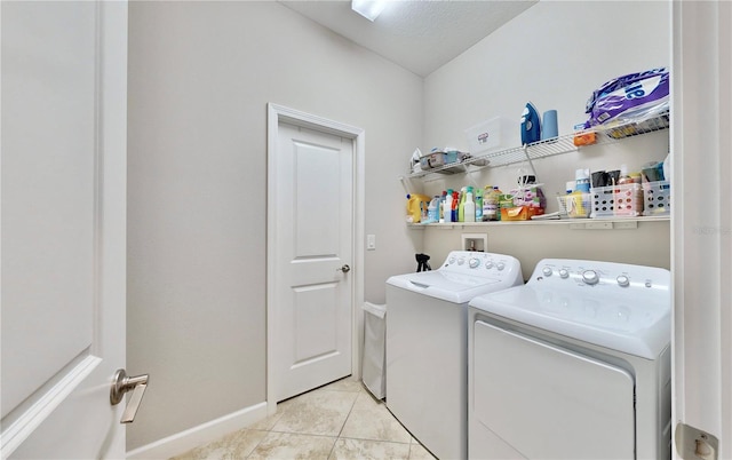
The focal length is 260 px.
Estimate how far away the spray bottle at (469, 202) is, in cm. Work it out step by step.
Edge pixels: (469, 186), (469, 222)
Actual size ≈ 26.6 cm
Size in the image = 222 − 186 = 36 px
Distance from the camera = focal length × actual size ÷ size in the image = 260 × 26.6 ÷ 36 = 192.1 cm
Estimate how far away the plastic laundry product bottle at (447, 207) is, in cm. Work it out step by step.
Edge pixels: (449, 189), (447, 222)
Actual size ≈ 26.7 cm
Size in the image = √((449 − 447)² + (222 − 189)²) = 33 px
Distance from the camera = focal length × actual size ÷ size in the image = 260 × 26.7 ÷ 33 = 210.4 cm
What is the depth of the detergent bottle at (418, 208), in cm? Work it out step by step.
Edge pixels: (418, 193), (418, 223)
Actual size ≈ 27.0 cm
Size in the image = 223 − 193 = 30 px
Distance from the camera = focal length × actual size ÷ size in the image = 260 × 27.0 ÷ 30 = 234.0 cm
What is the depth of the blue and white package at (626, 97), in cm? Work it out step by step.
Edge pixels: (586, 107), (669, 86)
Actual size ≈ 37.6 cm
Size in the image = √((669 − 586)² + (107 − 86)²) = 86 px
Distance from the camera = focal length × actual size ÷ size in the image = 260 × 37.6 ÷ 86 = 113.7 cm
